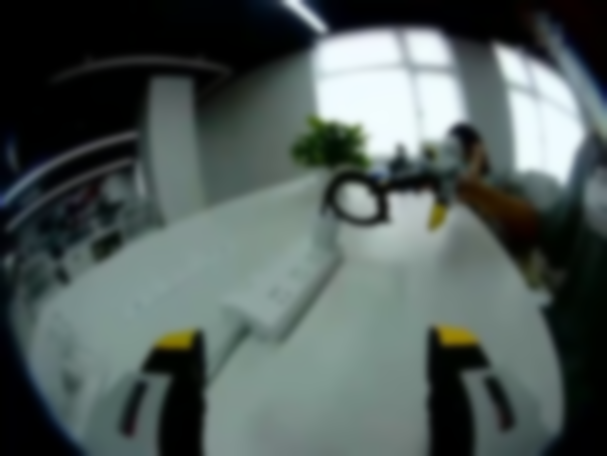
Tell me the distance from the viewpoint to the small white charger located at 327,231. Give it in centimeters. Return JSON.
{"value_cm": 29.9}
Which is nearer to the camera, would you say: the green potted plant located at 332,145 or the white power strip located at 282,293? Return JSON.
{"value": "white power strip"}
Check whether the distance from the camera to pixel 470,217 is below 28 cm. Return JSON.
{"value": false}
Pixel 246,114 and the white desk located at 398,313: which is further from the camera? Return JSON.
{"value": "pixel 246,114"}
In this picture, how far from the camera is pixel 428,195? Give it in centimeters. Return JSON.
{"value_cm": 73.8}
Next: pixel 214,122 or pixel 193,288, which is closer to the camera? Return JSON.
{"value": "pixel 193,288"}
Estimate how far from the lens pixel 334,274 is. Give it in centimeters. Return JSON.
{"value_cm": 29.2}
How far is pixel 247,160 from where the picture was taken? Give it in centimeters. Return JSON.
{"value_cm": 264.3}
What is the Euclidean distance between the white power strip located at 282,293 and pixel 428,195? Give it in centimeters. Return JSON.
{"value_cm": 77.7}
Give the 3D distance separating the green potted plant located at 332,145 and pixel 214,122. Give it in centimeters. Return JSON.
{"value_cm": 289.4}
